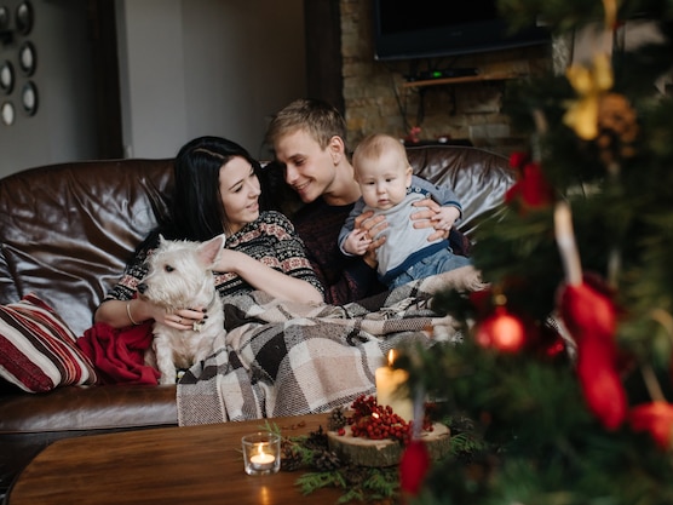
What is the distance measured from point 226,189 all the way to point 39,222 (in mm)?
627

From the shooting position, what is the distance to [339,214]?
2996 millimetres

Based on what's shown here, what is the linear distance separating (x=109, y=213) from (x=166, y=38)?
12.9 ft

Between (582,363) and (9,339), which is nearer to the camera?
(582,363)

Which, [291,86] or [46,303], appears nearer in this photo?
[46,303]

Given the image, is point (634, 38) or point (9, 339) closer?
point (634, 38)

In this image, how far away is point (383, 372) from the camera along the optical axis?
5.21 feet

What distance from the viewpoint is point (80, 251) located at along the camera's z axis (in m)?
2.85

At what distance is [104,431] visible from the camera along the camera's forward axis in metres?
2.19

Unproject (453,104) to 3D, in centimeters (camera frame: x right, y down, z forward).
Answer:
(75, -94, 567)

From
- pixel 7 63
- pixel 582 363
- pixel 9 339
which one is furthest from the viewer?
pixel 7 63

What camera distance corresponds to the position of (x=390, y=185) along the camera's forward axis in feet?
9.04

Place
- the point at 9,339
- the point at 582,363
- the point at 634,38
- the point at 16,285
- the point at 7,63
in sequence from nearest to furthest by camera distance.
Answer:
1. the point at 582,363
2. the point at 634,38
3. the point at 9,339
4. the point at 16,285
5. the point at 7,63

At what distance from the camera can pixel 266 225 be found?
9.23 feet

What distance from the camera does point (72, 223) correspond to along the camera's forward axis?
2873 mm

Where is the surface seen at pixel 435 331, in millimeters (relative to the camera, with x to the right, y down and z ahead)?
(260, 207, 2338)

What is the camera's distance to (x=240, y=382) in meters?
2.29

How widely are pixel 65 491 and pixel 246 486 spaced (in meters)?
0.31

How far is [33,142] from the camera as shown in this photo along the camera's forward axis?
848 cm

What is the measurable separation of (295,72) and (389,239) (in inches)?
193

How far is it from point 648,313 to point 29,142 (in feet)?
28.5

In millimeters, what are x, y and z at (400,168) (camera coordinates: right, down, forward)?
(197, -259, 2755)

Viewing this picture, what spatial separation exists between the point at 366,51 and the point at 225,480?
15.7 feet
